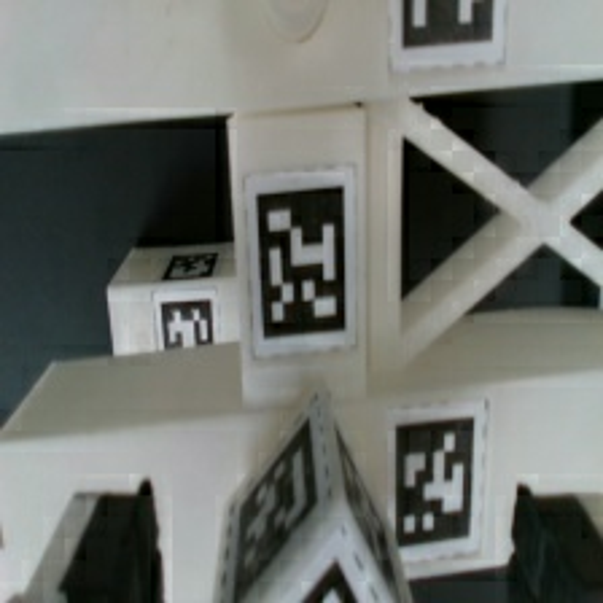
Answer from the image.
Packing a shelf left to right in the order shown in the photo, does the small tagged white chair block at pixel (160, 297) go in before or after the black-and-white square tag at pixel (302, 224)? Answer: before
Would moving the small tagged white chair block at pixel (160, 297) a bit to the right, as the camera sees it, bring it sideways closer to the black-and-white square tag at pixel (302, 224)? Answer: yes
